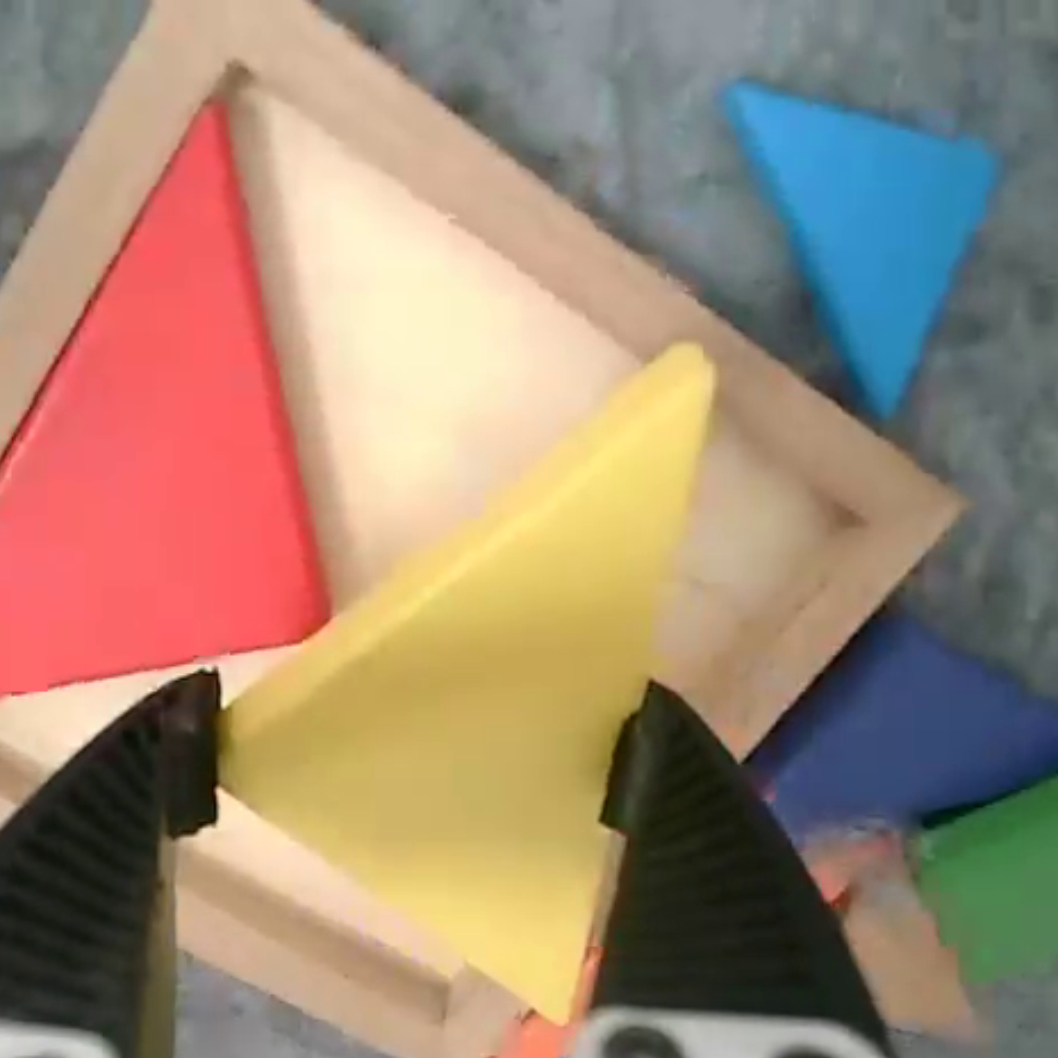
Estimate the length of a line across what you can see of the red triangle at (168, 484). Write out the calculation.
Actual size ≈ 4.5 cm
Opposite edges: (33, 408), (320, 570)
Size in pixels = √((320 − 33)² + (570 − 408)²) = 330 px
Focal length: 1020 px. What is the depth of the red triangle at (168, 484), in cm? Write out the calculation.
Depth = focal length × actual size / size in pixels = 1020 × 4.5 / 330 = 13.9 cm
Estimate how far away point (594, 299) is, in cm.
13.5
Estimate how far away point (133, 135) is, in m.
0.131
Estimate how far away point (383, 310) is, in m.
0.142
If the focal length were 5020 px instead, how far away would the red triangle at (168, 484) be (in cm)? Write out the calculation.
Depth = focal length × actual size / size in pixels = 5020 × 4.5 / 330 = 68.5 cm
